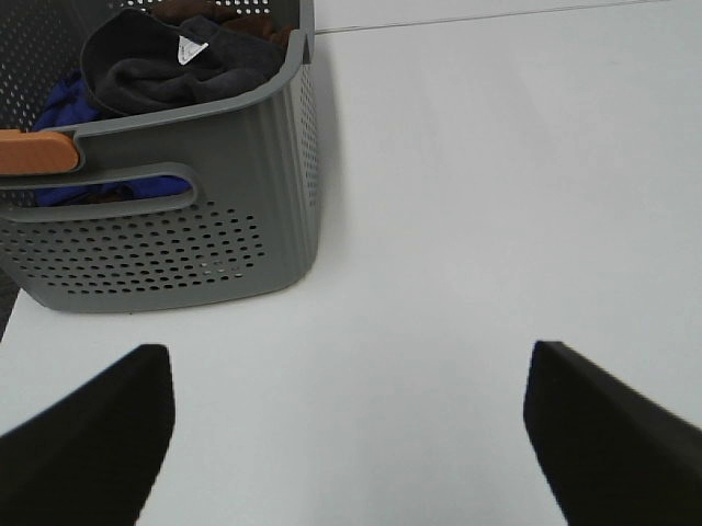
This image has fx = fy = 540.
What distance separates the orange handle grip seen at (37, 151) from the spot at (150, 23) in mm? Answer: Roughly 184 mm.
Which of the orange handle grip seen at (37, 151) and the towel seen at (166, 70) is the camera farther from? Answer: The towel.
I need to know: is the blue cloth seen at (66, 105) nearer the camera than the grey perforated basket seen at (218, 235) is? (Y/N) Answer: N.
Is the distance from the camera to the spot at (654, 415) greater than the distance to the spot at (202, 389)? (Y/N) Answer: N.
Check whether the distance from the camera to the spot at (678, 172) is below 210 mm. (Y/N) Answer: N.
